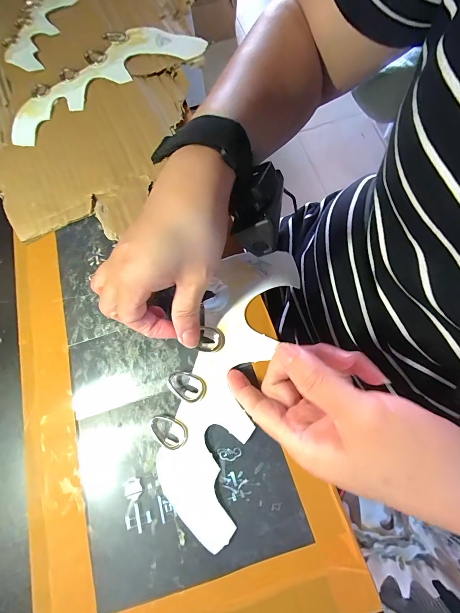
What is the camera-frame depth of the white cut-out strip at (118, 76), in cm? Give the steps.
Edges: (11, 142), (201, 38)
Physical size across the view ≈ 24.8 cm
Size in pixels = √((201 - 11)² + (142 - 38)²) = 217 px
Focal length ≈ 290 px
Distance = focal length · physical size / size in pixels = 290 · 24.8 / 217 = 33.1 cm
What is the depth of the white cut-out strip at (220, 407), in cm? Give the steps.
Edges: (281, 251), (204, 548)
Physical size across the view ≈ 23.9 cm
Size in pixels = √((281 - 204)² + (548 - 251)²) = 307 px
Distance = focal length · physical size / size in pixels = 290 · 23.9 / 307 = 22.6 cm
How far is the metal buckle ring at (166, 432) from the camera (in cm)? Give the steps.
Edges: (152, 432), (188, 432)
Physical size across the view ≈ 2.6 cm
Size in pixels = 188 - 152 = 36 px
Distance = focal length · physical size / size in pixels = 290 · 2.6 / 36 = 20.9 cm
